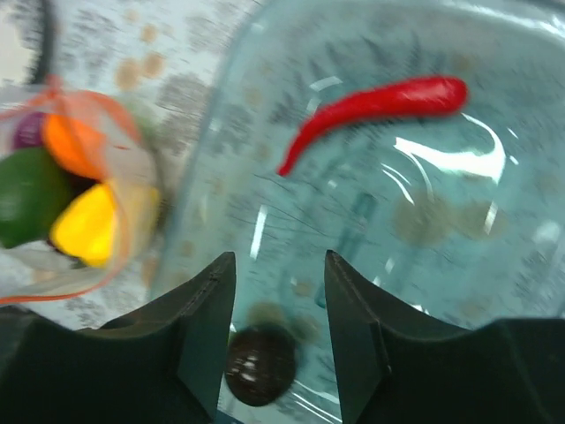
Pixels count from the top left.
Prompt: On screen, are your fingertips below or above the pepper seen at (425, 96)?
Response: Below

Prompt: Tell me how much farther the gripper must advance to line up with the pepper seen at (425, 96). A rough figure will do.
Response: About 6 inches

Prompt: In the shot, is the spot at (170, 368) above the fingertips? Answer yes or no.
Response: No

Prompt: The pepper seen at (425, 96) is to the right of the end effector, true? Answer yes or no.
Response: Yes

